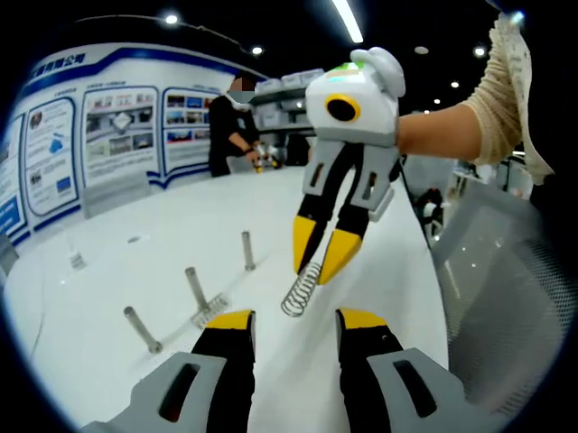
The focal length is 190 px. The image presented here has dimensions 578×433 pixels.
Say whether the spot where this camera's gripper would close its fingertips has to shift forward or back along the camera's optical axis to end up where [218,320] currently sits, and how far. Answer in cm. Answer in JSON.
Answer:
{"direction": "back", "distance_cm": 3.2}

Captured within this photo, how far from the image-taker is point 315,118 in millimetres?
145

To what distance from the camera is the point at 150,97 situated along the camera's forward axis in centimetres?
133.7

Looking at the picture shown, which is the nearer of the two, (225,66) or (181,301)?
(181,301)

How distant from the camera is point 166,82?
1426 millimetres

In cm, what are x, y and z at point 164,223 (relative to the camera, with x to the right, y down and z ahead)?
(-35.3, 0.6, 44.5)

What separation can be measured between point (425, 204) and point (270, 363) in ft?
3.657

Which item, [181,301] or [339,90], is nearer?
[339,90]

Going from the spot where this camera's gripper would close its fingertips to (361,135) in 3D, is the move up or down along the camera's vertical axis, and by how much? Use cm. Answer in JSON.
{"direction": "up", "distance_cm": 12.9}

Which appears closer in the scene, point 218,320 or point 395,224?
point 218,320

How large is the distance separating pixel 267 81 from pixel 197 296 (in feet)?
9.749

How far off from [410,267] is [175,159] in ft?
7.977

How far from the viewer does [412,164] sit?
3.981 feet

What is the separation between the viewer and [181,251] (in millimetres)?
314

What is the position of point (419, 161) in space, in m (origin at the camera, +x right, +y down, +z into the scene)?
(0.952, -0.453, 1.162)

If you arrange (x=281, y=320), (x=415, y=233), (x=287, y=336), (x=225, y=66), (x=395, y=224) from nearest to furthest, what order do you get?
(x=287, y=336) < (x=281, y=320) < (x=415, y=233) < (x=395, y=224) < (x=225, y=66)

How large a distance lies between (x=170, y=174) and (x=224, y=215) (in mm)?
1957

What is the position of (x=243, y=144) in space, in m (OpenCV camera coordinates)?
(-0.356, -0.552, 1.277)

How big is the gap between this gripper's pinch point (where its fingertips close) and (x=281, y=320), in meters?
0.086

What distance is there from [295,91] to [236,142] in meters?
1.565

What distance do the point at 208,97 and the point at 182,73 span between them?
0.550m

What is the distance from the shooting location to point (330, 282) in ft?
0.799

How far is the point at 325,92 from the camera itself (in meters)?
0.115

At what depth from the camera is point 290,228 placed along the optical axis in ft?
1.352

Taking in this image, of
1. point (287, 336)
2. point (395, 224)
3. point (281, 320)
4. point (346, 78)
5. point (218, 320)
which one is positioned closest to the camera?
point (218, 320)

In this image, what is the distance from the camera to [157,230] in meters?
0.403

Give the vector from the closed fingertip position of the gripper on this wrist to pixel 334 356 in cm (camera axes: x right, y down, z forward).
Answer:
(3.5, 6.5, 2.4)
